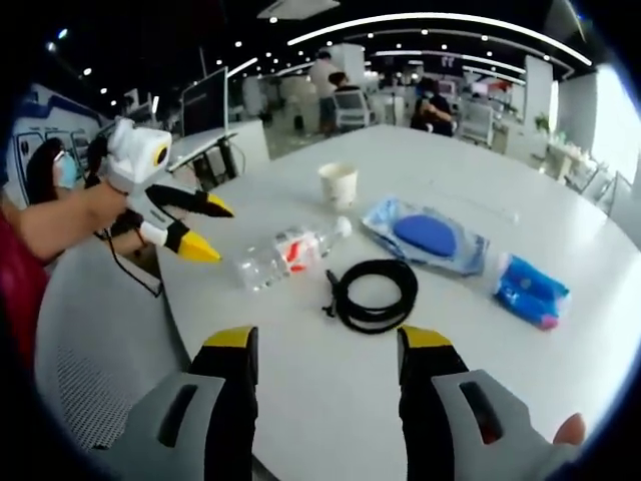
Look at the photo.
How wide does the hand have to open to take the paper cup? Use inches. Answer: ~2.3 inches.
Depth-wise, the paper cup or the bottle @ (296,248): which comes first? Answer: The bottle.
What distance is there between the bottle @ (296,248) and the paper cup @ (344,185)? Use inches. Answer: ~5.9 inches.
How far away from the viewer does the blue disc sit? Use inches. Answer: ~12.4 inches.
